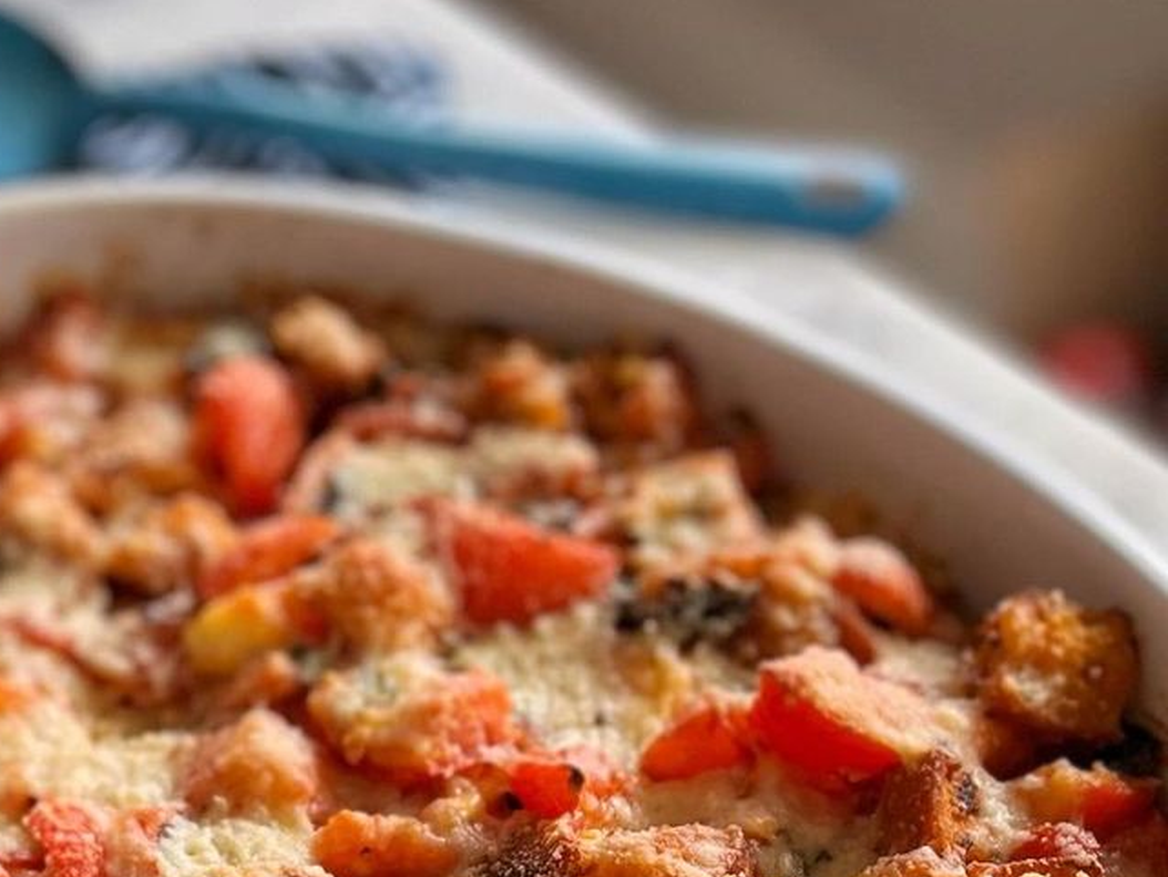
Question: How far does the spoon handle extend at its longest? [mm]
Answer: 177

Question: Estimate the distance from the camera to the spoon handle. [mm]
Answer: 750

